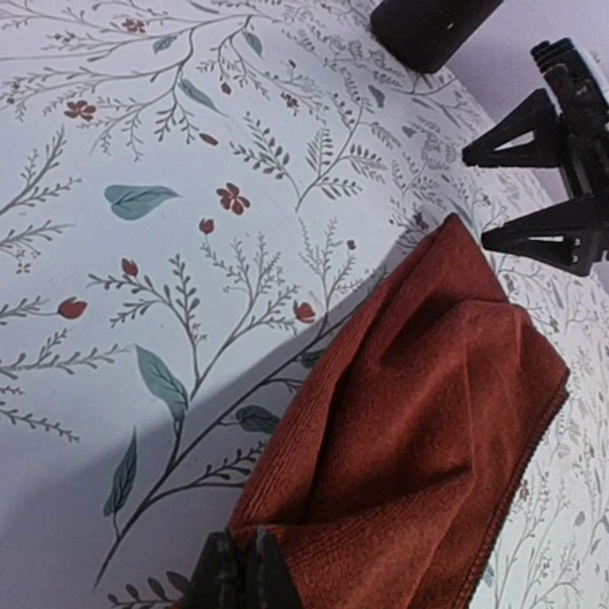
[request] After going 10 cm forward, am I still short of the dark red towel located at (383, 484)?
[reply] no
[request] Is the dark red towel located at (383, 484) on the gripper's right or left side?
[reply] Should be right.
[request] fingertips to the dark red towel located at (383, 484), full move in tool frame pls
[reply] It's 5.3 cm right, 3.8 cm down and 5.4 cm forward in the gripper's frame.
